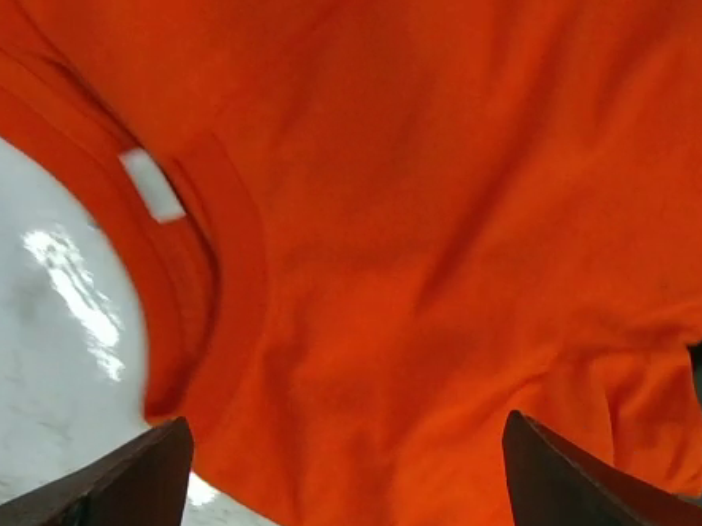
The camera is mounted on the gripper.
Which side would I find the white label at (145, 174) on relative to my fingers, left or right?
left

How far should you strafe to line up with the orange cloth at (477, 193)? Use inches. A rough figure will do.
2 in to the right

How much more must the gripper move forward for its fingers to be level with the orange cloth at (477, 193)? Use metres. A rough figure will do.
0.15 m

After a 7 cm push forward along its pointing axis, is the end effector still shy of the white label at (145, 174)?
yes

